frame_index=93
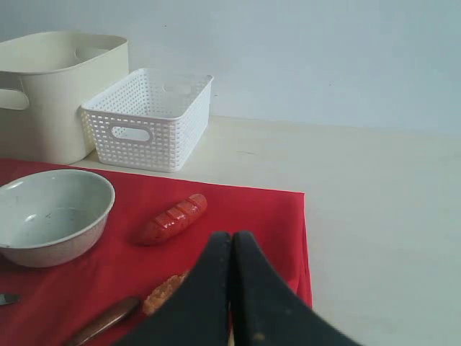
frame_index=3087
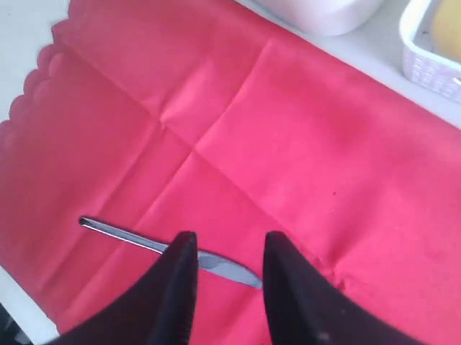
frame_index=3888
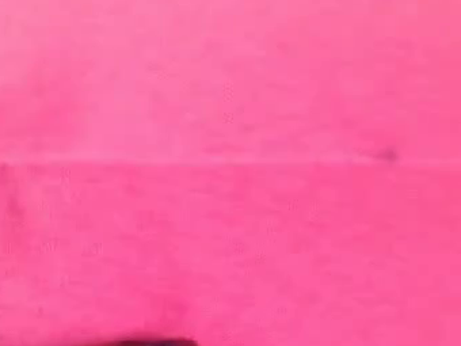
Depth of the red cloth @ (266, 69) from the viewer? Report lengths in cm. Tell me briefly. Roughly 11 cm.
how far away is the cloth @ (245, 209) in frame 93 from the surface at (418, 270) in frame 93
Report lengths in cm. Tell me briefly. Around 19 cm.
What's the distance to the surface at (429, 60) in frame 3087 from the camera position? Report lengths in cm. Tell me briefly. Somewhere near 22 cm.
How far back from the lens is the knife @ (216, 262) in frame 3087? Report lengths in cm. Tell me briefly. It's 33 cm away.
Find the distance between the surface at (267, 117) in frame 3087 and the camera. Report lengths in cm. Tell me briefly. 33 cm, roughly.
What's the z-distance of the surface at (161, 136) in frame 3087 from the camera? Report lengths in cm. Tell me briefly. Roughly 36 cm.
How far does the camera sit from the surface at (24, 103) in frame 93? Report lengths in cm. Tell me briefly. I'd estimate 46 cm.
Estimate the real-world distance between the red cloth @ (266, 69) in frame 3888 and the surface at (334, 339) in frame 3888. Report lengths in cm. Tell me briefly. About 5 cm, straight-line.
